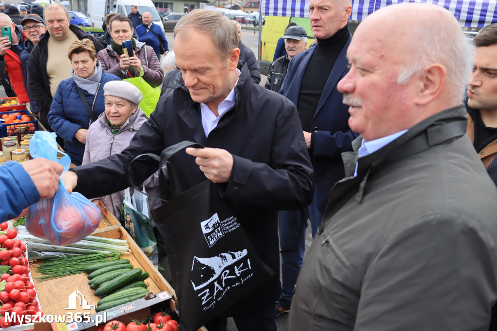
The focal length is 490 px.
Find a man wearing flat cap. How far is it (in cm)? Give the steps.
Position in the image: (33, 40)
Edges: (32, 14), (32, 111)
Size in the image = 111 - 14 = 97 px
True size ~ 79.2 cm
Distance = focal length * true size / size in the image = 490 * 79.2 / 97 = 400.1 cm
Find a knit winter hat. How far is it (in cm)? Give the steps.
Position in the image: (123, 91)
Edges: (104, 85), (142, 97)
Size in the image = sqrt((142 - 104)**2 + (97 - 85)**2) = 40 px
True size ~ 20.5 cm
Distance = focal length * true size / size in the image = 490 * 20.5 / 40 = 251.1 cm
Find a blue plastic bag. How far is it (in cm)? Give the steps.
Position in the image: (62, 206)
Edges: (41, 131), (70, 243)
Size in the image = sqrt((70 - 41)**2 + (243 - 131)**2) = 116 px
True size ~ 36.5 cm
Distance = focal length * true size / size in the image = 490 * 36.5 / 116 = 154.2 cm
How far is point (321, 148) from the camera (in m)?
2.034
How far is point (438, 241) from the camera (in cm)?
106.6
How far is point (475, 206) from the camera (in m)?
1.078
